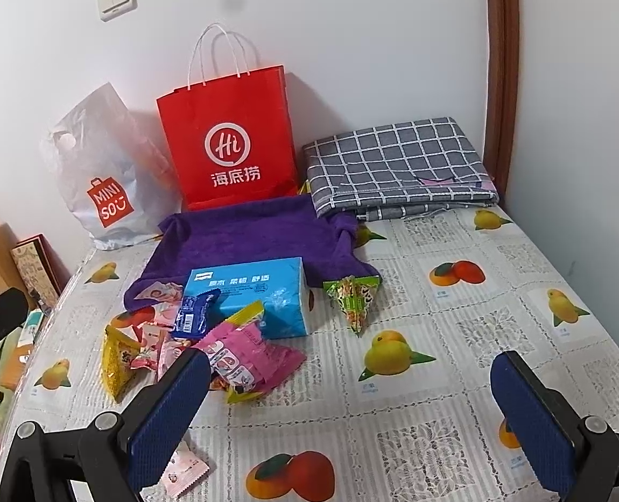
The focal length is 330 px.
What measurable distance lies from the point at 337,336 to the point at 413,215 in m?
0.288

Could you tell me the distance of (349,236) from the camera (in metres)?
0.498

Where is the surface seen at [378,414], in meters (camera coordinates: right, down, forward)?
(0.065, 0.162, 0.295)

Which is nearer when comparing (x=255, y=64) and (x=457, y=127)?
(x=255, y=64)

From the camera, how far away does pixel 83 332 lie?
0.448 meters

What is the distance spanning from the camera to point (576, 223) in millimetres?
473

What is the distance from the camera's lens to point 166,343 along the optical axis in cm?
34.1

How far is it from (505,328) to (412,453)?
7.66 inches

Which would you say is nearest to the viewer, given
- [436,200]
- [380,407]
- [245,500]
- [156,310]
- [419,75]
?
[245,500]

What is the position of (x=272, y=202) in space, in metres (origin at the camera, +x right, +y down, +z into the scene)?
(-0.071, -0.092, 0.622)

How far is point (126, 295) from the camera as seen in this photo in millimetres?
478

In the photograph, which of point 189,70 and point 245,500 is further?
point 189,70

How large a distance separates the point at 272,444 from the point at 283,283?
183 millimetres

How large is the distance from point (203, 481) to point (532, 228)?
77.0 cm

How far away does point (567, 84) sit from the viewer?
406 mm

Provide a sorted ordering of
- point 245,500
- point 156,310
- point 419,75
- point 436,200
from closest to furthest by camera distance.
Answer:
1. point 245,500
2. point 156,310
3. point 436,200
4. point 419,75

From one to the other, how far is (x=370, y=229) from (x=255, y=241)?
0.199 m

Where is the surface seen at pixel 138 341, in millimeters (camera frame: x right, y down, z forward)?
(-232, 117, 391)

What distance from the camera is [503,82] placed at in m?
0.578

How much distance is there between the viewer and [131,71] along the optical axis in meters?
0.563

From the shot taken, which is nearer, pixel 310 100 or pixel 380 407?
pixel 380 407

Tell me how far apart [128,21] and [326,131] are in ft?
1.711

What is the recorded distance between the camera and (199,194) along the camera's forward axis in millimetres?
632
